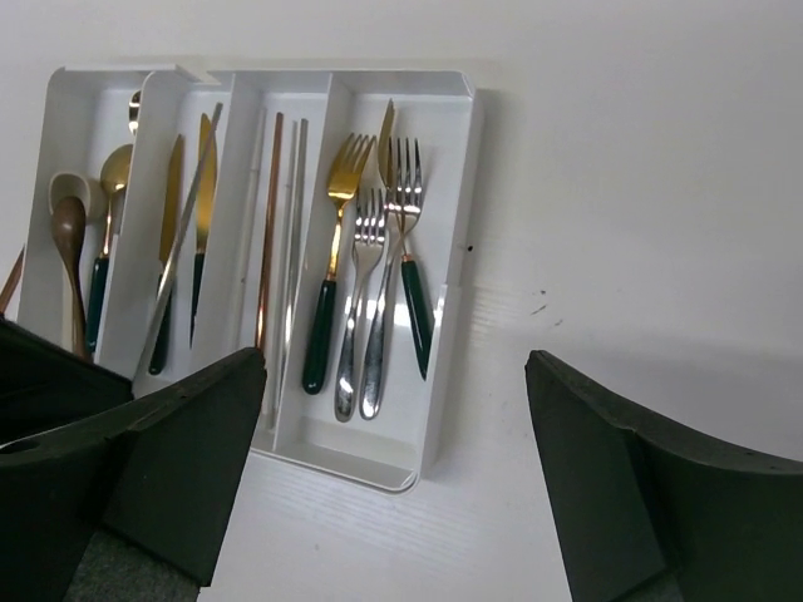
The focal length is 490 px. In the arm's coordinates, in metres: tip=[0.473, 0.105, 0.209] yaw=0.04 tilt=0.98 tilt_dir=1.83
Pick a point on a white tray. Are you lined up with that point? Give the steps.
White tray: pixel (383, 454)
Where the gripper would land if lowered vertically: (495, 347)
Offset right in the image ≈ -0.078 m
Offset up in the image ≈ -0.075 m
Image right, in the arm's axes = (cos(yaw), sin(yaw)) = (cos(0.04), sin(0.04)) = (0.999, 0.040)
Image up, in the arm's axes = (-sin(yaw), cos(yaw)) = (-0.040, 0.999)
Move = offset right · image right + offset up · image up = -0.078 · (0.999, 0.040) + (-0.075) · (-0.040, 0.999) = (-0.075, -0.078) m
New position = tip + move = (0.473, 0.105) + (-0.075, -0.078) = (0.398, 0.027) m
Distance to move = √((-0.075)² + (-0.078)²) = 0.108 m
Lined up (within 0.02 m)? 0.108 ≥ 0.02, so no
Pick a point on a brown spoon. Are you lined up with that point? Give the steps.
Brown spoon: pixel (68, 222)
Where the gripper would land if lowered vertically: (495, 347)
Offset right in the image ≈ -0.346 m
Offset up in the image ≈ 0.101 m
Image right, in the arm's axes = (cos(yaw), sin(yaw)) = (cos(0.04), sin(0.04)) = (0.999, 0.040)
Image up, in the arm's axes = (-sin(yaw), cos(yaw)) = (-0.040, 0.999)
Move = offset right · image right + offset up · image up = -0.346 · (0.999, 0.040) + 0.101 · (-0.040, 0.999) = (-0.350, 0.087) m
New position = tip + move = (0.473, 0.105) + (-0.350, 0.087) = (0.123, 0.192) m
Distance to move = √((-0.350)² + 0.087²) = 0.361 m
Lined up (within 0.02 m)? 0.361 ≥ 0.02, so no
